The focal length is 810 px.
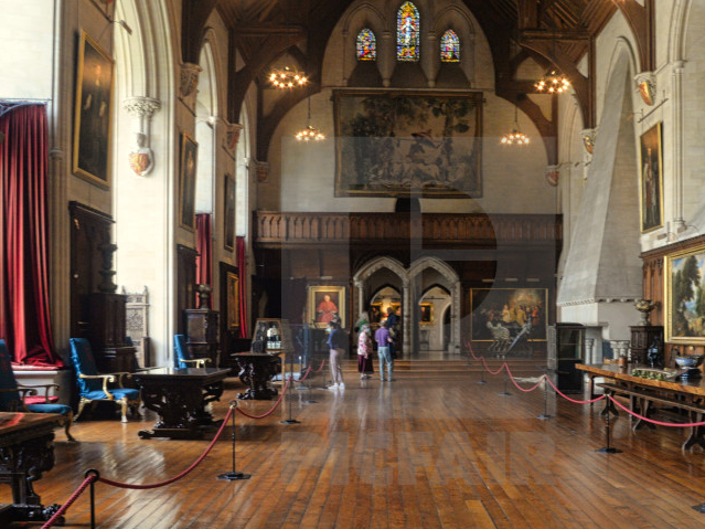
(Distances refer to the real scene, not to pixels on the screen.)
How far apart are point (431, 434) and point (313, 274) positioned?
13.3 meters

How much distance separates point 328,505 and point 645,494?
2015 millimetres

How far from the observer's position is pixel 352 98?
2142 cm

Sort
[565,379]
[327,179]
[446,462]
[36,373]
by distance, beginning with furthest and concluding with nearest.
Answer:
[327,179] → [565,379] → [36,373] → [446,462]

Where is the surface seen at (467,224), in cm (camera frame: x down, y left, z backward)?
(-100, -288, -2016)

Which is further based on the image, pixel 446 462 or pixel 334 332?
pixel 334 332

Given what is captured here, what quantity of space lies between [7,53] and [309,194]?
12.8 meters

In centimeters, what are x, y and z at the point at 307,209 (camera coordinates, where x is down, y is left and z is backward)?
(-143, 115, -2117)

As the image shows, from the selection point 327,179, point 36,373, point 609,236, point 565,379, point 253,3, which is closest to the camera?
point 36,373

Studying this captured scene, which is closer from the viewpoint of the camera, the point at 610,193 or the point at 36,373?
the point at 36,373

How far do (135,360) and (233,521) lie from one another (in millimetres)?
5763

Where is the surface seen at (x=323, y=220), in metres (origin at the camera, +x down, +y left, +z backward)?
(-1.10, 0.69, -20.35)

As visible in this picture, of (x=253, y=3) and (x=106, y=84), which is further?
(x=253, y=3)

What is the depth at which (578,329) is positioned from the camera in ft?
39.4

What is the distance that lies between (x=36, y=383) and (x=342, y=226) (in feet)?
41.2

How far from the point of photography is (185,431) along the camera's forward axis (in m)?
7.72

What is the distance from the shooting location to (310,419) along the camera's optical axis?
29.9 ft

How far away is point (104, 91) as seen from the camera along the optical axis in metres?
10.1

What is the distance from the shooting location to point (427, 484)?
213 inches

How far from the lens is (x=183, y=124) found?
13.8 meters

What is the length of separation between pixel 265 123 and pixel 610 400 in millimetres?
15600

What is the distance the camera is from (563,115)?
20.8 metres

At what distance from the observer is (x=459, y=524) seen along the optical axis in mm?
4333
